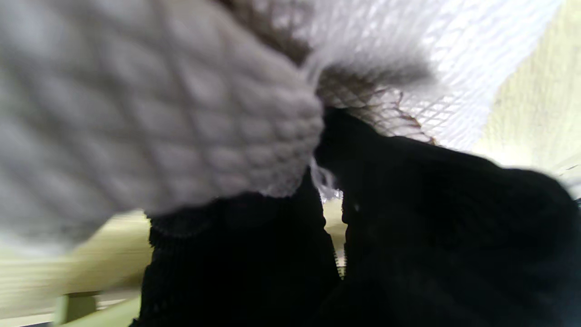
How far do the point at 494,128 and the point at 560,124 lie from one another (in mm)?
67

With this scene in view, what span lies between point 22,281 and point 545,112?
354 mm

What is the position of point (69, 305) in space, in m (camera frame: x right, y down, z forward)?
(-0.216, 0.139, 0.235)

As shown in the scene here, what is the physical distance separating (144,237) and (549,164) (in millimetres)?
376

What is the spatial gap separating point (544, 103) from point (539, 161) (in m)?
0.145

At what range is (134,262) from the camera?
19.3 centimetres

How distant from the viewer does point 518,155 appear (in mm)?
191

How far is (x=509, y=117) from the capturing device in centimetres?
13.1

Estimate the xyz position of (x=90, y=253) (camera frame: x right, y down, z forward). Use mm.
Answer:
(-130, 59, 158)

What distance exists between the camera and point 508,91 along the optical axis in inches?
4.37

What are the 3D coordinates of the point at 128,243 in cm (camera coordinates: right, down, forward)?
(-10.5, 5.2, 15.7)

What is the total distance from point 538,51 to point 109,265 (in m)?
0.275

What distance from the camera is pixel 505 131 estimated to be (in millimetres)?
144

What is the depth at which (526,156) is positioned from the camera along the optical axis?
0.661 feet

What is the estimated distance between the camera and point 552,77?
0.107 meters

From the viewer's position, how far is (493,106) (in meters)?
0.119

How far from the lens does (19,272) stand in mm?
156
